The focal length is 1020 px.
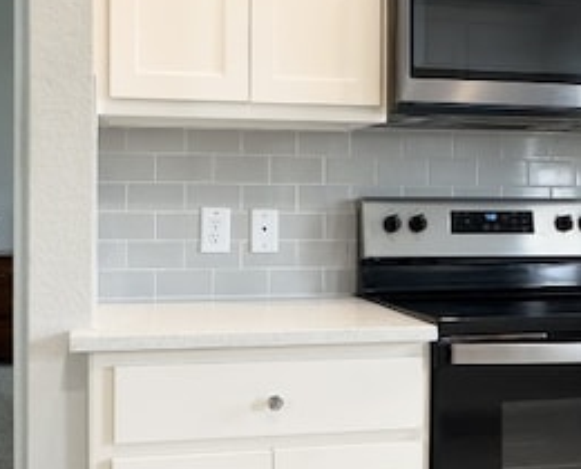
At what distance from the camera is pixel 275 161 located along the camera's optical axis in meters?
2.62

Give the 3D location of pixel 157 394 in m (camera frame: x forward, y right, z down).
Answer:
(1.92, -0.25, 0.30)

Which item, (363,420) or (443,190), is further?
(443,190)

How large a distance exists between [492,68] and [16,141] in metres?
1.20

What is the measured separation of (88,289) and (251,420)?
1.31 ft

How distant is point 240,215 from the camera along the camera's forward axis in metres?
2.59

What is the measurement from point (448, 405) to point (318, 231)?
73 cm

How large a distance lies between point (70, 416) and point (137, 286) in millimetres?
637

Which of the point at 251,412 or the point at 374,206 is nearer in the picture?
the point at 251,412

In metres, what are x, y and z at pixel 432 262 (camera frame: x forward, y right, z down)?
(2.61, 0.36, 0.07)

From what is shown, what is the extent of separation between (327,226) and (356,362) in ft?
2.24

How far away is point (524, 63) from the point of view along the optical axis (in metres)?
2.40

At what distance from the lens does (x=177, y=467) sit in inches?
75.6

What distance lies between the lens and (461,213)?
8.61ft

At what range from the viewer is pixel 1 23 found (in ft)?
27.7

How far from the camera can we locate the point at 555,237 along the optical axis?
2.69m

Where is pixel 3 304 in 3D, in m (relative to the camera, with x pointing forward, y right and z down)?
(7.65, -2.14, 0.53)

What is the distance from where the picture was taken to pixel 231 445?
195cm

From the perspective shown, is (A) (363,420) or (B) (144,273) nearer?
(A) (363,420)

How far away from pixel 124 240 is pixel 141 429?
28.5 inches

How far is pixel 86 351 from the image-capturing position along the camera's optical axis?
188 cm
